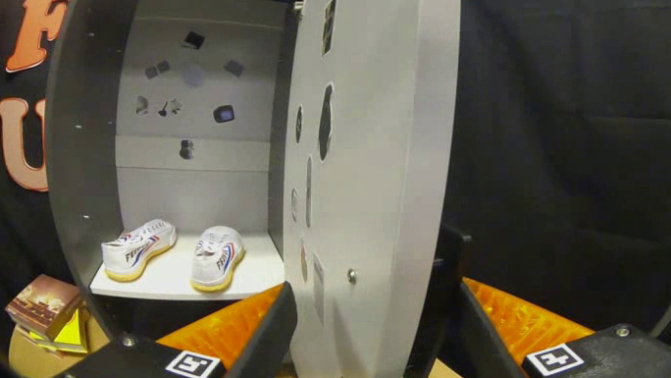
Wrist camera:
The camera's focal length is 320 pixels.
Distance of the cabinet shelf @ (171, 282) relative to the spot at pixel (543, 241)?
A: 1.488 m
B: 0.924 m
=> B: 0.924 m
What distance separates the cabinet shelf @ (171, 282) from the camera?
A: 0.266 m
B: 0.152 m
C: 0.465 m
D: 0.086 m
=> C: 0.465 m
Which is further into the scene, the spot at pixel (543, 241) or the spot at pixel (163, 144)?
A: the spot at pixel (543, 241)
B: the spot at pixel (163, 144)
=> A: the spot at pixel (543, 241)
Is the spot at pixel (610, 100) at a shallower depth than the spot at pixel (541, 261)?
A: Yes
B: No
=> A: Yes
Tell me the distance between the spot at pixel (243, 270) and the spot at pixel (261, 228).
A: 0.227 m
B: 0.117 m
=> A: 0.227 m
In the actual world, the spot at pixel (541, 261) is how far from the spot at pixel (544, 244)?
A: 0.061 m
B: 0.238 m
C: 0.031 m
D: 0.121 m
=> A: 0.061 m
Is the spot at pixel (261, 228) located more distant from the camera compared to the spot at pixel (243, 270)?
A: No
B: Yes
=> B: Yes
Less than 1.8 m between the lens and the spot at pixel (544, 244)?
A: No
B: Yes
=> B: Yes
